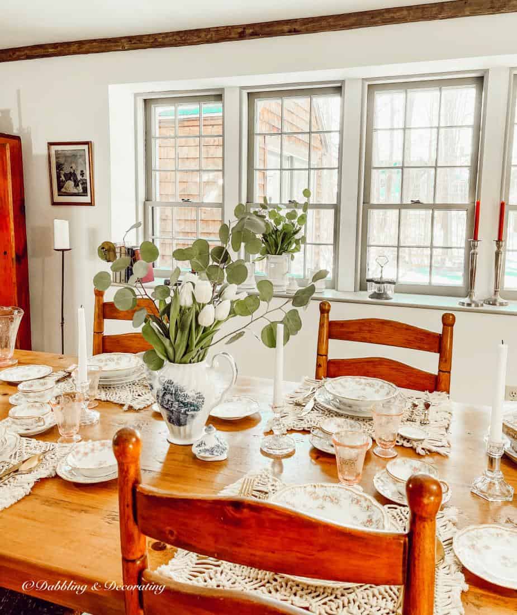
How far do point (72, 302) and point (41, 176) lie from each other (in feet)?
2.91

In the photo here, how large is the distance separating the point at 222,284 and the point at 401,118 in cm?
225

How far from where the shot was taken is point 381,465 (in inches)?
47.5

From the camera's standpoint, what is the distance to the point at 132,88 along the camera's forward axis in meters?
3.50

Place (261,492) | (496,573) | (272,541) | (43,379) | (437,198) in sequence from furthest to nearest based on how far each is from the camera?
(437,198) → (43,379) → (261,492) → (496,573) → (272,541)

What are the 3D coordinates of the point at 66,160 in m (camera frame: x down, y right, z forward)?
(-0.98, -1.28, 3.58)

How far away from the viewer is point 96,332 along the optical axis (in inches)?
83.7

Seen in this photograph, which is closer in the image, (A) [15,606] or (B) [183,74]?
(A) [15,606]

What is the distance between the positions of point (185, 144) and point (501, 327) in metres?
2.32

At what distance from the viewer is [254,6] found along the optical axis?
109 inches

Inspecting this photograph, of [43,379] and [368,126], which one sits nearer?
[43,379]

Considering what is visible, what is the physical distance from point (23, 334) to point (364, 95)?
2.73 m

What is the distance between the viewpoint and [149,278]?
3.43 metres

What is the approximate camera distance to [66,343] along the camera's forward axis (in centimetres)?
381

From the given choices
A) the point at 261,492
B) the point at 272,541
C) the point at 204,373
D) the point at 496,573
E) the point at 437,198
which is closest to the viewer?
the point at 272,541

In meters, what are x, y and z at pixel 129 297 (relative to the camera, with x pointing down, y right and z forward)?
(-0.02, -0.30, 1.26)

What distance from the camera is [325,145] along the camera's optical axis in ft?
10.9

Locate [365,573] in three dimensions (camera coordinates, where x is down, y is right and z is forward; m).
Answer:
(0.28, 0.11, 0.56)

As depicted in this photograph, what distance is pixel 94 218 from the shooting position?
3.57 metres

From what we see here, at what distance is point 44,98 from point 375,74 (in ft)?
7.10

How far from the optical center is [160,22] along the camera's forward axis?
9.95 feet

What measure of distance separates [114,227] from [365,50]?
189cm
